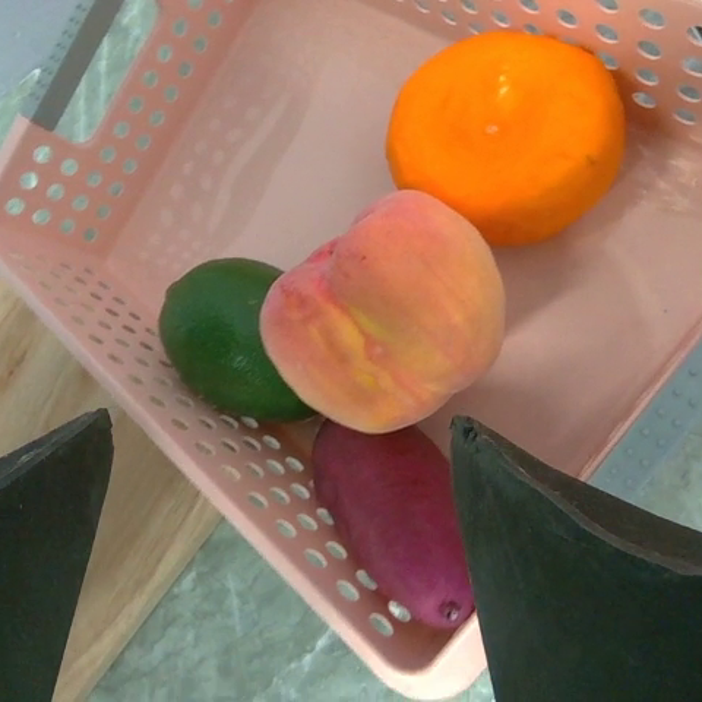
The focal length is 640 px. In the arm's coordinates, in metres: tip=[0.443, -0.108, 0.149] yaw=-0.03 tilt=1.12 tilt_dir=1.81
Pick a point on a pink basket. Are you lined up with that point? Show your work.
Pink basket: at (227, 167)
Spot straight below the gripper: (399, 439)
Error right in the image ≈ -0.108 m
Error up in the image ≈ 0.146 m
Image right, in the arm's axes = (cos(yaw), sin(yaw)) = (cos(-0.03), sin(-0.03)) = (1.000, -0.030)
Image up, in the arm's axes = (-sin(yaw), cos(yaw)) = (0.030, 1.000)
Move = error right * image right + error up * image up = -0.108 * (1.000, -0.030) + 0.146 * (0.030, 1.000) = (-0.104, 0.149) m
Goal = tip + move = (0.443, -0.108) + (-0.104, 0.149) = (0.339, 0.041) m
Length of the move = sqrt((-0.104)^2 + 0.149^2) = 0.182 m
Lined up (within 0.02 m)? 0.182 >= 0.02, so no
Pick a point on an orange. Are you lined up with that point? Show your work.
Orange: at (506, 123)
Spot straight below the gripper: (399, 439)
Error right in the image ≈ 0.043 m
Error up in the image ≈ 0.106 m
Image right, in the arm's axes = (cos(yaw), sin(yaw)) = (cos(-0.03), sin(-0.03)) = (1.000, -0.030)
Image up, in the arm's axes = (-sin(yaw), cos(yaw)) = (0.030, 1.000)
Move = error right * image right + error up * image up = 0.043 * (1.000, -0.030) + 0.106 * (0.030, 1.000) = (0.046, 0.105) m
Goal = tip + move = (0.443, -0.108) + (0.046, 0.105) = (0.489, -0.003) m
Length of the move = sqrt(0.046^2 + 0.105^2) = 0.115 m
Lined up (within 0.02 m)? 0.115 >= 0.02, so no
